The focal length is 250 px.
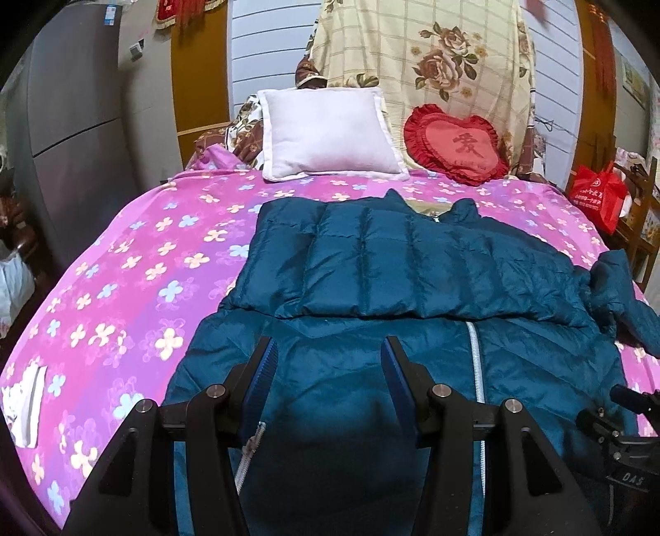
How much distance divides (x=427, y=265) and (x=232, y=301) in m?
0.206

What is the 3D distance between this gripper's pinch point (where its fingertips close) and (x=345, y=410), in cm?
7.0

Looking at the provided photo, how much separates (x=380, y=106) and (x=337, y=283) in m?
0.775

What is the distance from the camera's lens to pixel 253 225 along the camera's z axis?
0.425 metres

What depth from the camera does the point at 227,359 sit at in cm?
19.2

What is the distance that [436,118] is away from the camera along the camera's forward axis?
0.779m

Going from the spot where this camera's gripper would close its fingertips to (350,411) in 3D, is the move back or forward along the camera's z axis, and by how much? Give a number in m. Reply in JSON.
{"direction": "forward", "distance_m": 0.033}

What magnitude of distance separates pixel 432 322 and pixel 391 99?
87.3 centimetres

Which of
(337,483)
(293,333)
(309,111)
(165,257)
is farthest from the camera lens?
(309,111)

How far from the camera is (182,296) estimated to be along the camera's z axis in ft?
0.938

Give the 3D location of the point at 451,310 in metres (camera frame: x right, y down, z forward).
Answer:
(0.119, 0.033, 0.227)

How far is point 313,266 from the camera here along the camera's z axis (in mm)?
266

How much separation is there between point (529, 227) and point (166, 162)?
167.1 centimetres

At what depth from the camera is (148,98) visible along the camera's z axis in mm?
867

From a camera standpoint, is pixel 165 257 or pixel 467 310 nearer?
pixel 467 310

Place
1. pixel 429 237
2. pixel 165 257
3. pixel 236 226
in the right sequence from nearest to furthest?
pixel 429 237
pixel 165 257
pixel 236 226

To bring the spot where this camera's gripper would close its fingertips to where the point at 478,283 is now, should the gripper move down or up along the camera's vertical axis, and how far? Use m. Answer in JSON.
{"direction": "up", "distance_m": 0.028}

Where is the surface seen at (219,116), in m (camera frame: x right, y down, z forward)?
(-0.523, -0.755, 0.934)

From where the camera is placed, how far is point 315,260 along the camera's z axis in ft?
0.889

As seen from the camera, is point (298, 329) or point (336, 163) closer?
point (298, 329)

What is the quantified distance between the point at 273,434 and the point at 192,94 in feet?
4.490

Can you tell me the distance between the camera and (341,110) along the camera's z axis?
2.123 feet

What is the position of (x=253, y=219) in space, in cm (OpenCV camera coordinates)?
(-14.1, -10.5, 44.3)

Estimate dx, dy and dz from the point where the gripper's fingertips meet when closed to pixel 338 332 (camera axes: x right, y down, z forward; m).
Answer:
(0.008, 0.016, 0.096)

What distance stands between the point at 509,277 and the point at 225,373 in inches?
12.88

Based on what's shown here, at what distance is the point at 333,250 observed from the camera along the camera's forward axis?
28.2 centimetres

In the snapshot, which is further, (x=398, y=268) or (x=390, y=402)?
(x=398, y=268)
